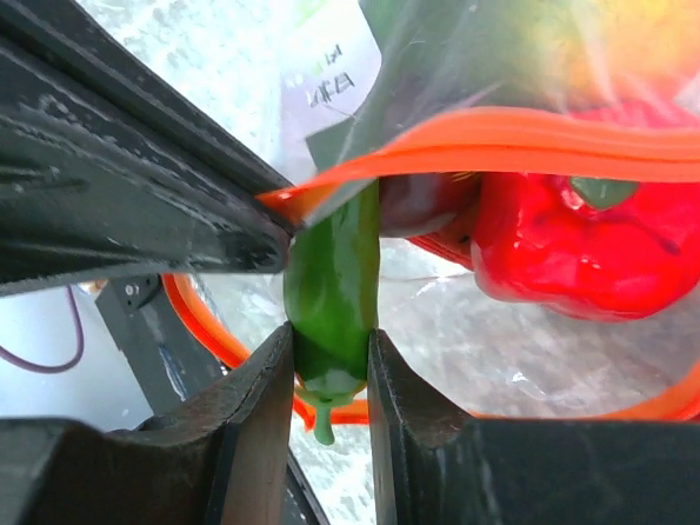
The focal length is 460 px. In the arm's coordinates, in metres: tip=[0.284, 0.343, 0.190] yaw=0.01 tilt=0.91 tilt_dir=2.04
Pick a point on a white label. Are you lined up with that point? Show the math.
White label: pixel (332, 65)
Where the gripper would land, going straight down: (331, 337)
Error right in the picture ~ 0.020 m
Error up in the picture ~ 0.073 m
Picture right, in the arm's axes = (cos(yaw), sin(yaw)) = (cos(0.01), sin(0.01)) = (1.000, 0.010)
Picture up, in the arm's axes = (-sin(yaw), cos(yaw)) = (-0.010, 1.000)
Move = error right * picture right + error up * picture up = 0.020 * (1.000, 0.010) + 0.073 * (-0.010, 1.000) = (0.019, 0.073) m
Target = tip + move = (0.284, 0.343) + (0.019, 0.073) = (0.303, 0.416) m
Distance to move = sqrt(0.019**2 + 0.073**2) = 0.075 m
Lined up (within 0.02 m)? 0.075 >= 0.02, so no
